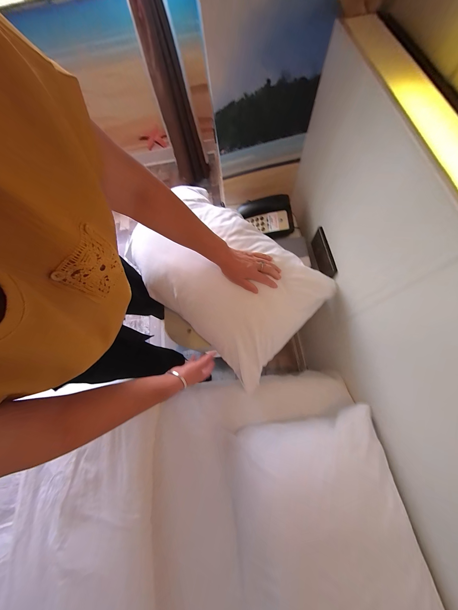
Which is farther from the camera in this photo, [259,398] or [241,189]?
[241,189]

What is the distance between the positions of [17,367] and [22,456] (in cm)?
13.8

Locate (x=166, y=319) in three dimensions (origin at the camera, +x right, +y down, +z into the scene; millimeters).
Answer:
(-227, 51, 723)

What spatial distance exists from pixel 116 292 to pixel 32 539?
31.08 inches

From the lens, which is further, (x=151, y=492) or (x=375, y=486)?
(x=151, y=492)

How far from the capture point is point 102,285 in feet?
0.931

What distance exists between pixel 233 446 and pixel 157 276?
0.520 meters

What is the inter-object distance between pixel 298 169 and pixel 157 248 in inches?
25.01

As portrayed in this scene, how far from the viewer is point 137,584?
492 mm

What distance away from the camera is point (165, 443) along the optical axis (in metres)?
0.604

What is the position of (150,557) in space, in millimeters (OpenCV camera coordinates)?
(-201, 646, 512)

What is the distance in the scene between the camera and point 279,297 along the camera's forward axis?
0.537 metres

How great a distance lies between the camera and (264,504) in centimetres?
44.0

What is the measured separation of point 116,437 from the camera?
602mm

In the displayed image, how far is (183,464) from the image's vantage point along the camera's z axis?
0.582m

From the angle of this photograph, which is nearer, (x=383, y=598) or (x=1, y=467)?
(x=1, y=467)

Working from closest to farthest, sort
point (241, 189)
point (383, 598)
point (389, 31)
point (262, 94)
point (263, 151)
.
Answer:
point (383, 598), point (389, 31), point (262, 94), point (263, 151), point (241, 189)

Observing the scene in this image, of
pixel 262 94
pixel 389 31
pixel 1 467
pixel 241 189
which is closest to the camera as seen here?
pixel 1 467

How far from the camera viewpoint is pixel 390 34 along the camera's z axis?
1.416ft

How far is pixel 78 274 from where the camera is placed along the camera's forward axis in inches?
9.51

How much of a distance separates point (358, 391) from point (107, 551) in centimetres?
81.4

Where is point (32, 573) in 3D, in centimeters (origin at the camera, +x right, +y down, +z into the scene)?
(-52.3, 71.4, 53.3)

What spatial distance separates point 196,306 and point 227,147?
1.915 ft
